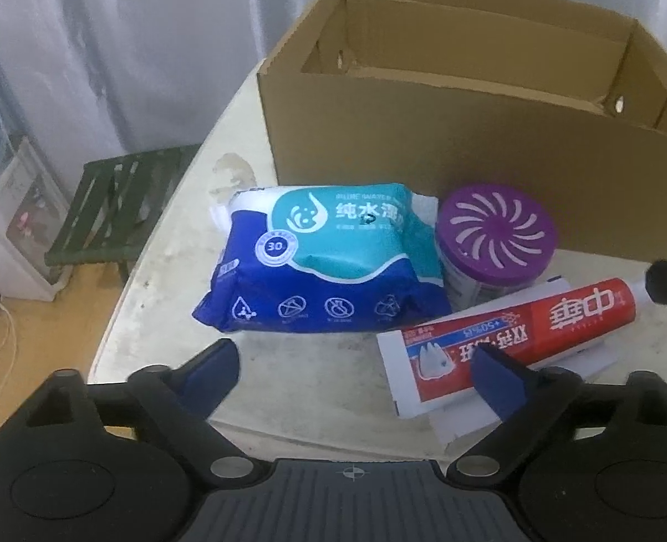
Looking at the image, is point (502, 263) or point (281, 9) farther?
point (281, 9)

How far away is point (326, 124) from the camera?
0.752ft

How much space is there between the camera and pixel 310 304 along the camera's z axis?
229 millimetres

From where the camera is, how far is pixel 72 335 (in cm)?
89.9

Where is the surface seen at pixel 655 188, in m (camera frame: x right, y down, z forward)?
(0.204, -0.051, 0.198)

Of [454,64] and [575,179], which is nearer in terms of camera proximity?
[575,179]

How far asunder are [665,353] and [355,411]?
21.8cm

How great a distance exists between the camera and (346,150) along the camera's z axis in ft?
0.80

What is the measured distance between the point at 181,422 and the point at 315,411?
160 millimetres

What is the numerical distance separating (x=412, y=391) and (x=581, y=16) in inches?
14.63

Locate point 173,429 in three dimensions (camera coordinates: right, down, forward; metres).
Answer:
(-0.032, 0.032, 0.074)

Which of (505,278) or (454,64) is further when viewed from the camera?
(454,64)

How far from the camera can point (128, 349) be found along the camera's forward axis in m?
0.25

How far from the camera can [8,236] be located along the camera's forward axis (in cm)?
74.5

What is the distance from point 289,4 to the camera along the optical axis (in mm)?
480

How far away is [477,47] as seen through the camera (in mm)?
343

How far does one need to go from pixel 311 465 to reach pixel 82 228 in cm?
78.9

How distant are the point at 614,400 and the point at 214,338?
22.9cm

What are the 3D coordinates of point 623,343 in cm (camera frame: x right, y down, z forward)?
(19.4, 5.1, 22.3)

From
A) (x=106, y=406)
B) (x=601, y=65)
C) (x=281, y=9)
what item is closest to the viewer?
(x=106, y=406)

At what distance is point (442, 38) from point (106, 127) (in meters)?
0.68

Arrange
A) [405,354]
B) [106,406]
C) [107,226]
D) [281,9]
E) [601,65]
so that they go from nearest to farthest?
[106,406], [405,354], [601,65], [281,9], [107,226]

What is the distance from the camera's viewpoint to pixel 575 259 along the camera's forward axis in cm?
26.1
